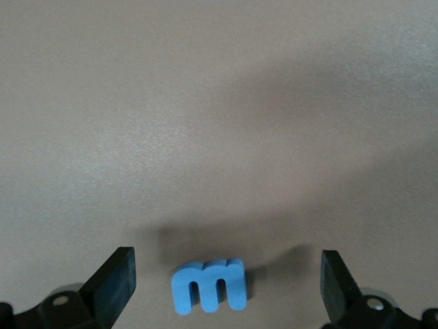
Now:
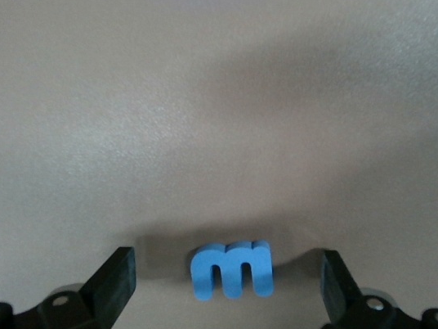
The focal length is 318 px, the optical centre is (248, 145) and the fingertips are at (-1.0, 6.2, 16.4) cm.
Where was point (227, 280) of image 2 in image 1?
[205, 295]
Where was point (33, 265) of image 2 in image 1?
[33, 271]
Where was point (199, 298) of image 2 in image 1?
[180, 312]
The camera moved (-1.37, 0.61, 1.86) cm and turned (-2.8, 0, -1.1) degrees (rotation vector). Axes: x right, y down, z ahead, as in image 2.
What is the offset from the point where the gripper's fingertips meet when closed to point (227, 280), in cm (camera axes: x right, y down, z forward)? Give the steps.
Match in image 1: (205, 295)
Lens distortion: small
With the camera's turn undone = (205, 295) rotated by (2.8, 0, 1.1) degrees = (203, 276)
Parallax in x = 203 - 227 = -24 px
Pixels from centre = 203 - 248 = -45 px
Depth = (focal length * move right - pixels from centre * move ahead) / parallax = (318 * (-1.37) - (-45) * 1.86) / (-24) = (-435.66 - (-83.7)) / (-24) = -351.96 / (-24) = 14.7 cm
Right of the camera = (x - centre x) * depth / focal length = (227 - 248) * 14.7 / 318 = -1.0 cm
Down from the camera = (y - centre y) * depth / focal length = (280 - 145) * 14.7 / 318 = 6.2 cm
Offset = (right, down, depth) - fingertips = (-1.0, 6.2, 14.7) - (-1.0, 6.2, 16.4) = (0.0, 0.0, -1.7) cm
Between the fingers? yes
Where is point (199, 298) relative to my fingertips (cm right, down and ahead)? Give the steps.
Match in image 1: (180, 312)
Lens distortion: small
With the camera's turn undone = (180, 312) rotated by (2.8, 0, 1.1) degrees = (179, 291)
Parallax in x = 179 - 199 = -20 px
Pixels from centre = 179 - 248 = -69 px
Depth = (focal length * move right - pixels from centre * move ahead) / parallax = (318 * (-1.37) - (-69) * 1.86) / (-20) = (-435.66 - (-128.34)) / (-20) = -307.32 / (-20) = 15.4 cm
Right of the camera = (x - centre x) * depth / focal length = (199 - 248) * 15.4 / 318 = -2.4 cm
Down from the camera = (y - centre y) * depth / focal length = (298 - 145) * 15.4 / 318 = 7.4 cm
Offset = (right, down, depth) - fingertips = (-2.4, 7.4, 15.4) - (-1.0, 6.2, 16.4) = (-1.4, 1.2, -1.0) cm
Between the fingers? maybe
